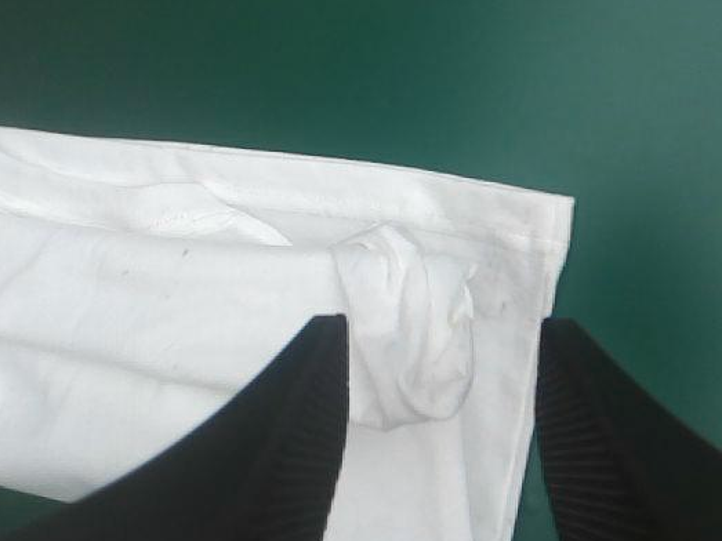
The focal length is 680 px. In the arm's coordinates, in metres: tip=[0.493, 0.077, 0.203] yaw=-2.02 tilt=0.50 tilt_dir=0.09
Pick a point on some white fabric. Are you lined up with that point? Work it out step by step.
White fabric: at (162, 267)
Where the gripper would land: (529, 299)
Error right in the image ≈ -0.128 m
Error up in the image ≈ 0.008 m
Image right, in the arm's axes = (cos(yaw), sin(yaw)) = (cos(-2.02), sin(-2.02)) = (-0.434, -0.901)
Image up, in the arm's axes = (-sin(yaw), cos(yaw)) = (0.901, -0.434)
Move = error right × image right + error up × image up = -0.128 × (-0.434, -0.901) + 0.008 × (0.901, -0.434) = (0.063, 0.112) m
Target = tip + move = (0.493, 0.077) + (0.063, 0.112) = (0.556, 0.189) m
Distance to move = √(0.063² + 0.112²) = 0.129 m
Lined up (within 0.02 m)? 0.129 ≥ 0.02, so no
